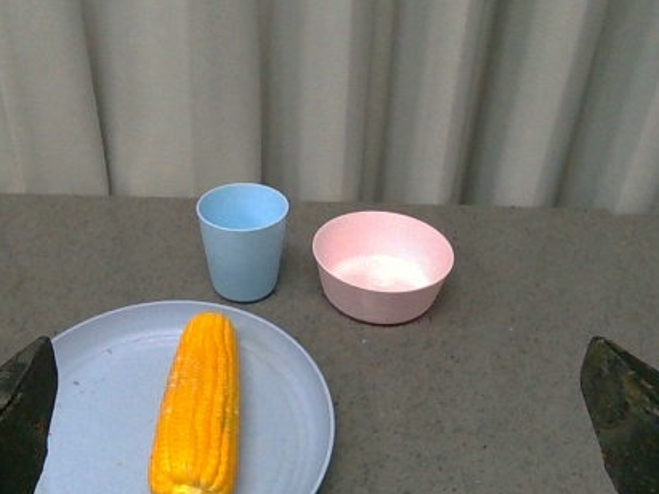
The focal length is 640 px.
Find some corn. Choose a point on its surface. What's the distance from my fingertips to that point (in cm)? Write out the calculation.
Where the fingertips would meet: pixel (304, 353), depth ≈ 10.0 cm
Corn: pixel (194, 457), depth ≈ 35.9 cm
Ahead = object depth - fingertip depth = 35.9 - 10.0 = 25.9 cm
Right of the fingertips ≈ -4.1 cm
Down from the fingertips ≈ 11.7 cm
Distance = √(ahead² + right² + down²) = √(25.9² + (-4.1)² + 11.7²) = 28.7 cm
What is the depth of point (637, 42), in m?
0.63
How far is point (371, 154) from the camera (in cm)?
72.0
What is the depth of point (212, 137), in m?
0.67
